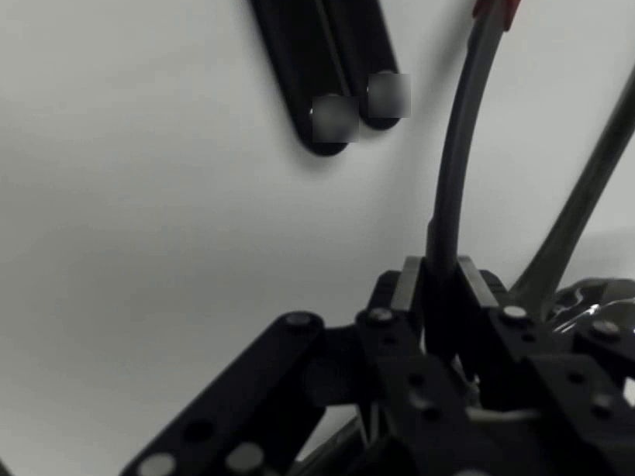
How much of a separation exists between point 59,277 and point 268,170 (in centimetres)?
12.9

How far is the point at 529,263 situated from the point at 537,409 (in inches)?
6.20

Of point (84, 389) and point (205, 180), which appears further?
point (84, 389)

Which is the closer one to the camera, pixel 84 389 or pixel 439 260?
pixel 439 260

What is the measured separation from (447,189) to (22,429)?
1.035ft

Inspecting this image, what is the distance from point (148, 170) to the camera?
0.791ft

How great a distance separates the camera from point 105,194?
9.81 inches

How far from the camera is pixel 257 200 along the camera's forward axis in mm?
242

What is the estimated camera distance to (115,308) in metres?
0.28

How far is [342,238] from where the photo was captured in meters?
0.25

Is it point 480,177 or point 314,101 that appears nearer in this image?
point 314,101

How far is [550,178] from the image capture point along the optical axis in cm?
22.2

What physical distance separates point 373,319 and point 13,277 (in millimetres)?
227

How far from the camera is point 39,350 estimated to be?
0.30 metres

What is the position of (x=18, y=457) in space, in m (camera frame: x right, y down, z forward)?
(-0.193, 0.142, 0.353)

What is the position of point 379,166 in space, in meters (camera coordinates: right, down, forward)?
(0.027, -0.031, 0.228)

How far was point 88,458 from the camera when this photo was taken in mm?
347
